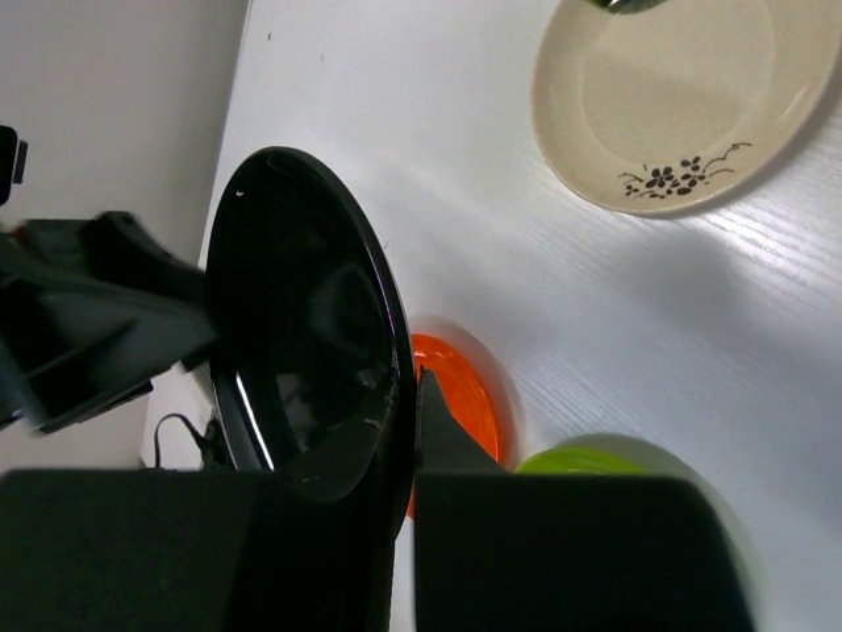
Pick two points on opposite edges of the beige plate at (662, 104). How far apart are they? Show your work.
Actual size ≈ 14.6 cm
Edges: (533, 107), (813, 107)
Apparent size = 813 − 533 = 280 px
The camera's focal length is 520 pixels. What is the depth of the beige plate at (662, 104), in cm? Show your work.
Distance from the camera = focal length × actual size / apparent size = 520 × 14.6 / 280 = 27.1 cm
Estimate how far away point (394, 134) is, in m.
0.418
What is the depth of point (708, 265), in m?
0.267
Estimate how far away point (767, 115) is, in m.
0.241
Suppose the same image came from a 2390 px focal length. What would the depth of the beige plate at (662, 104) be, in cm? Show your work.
Distance from the camera = focal length × actual size / apparent size = 2390 × 14.6 / 280 = 124.6 cm
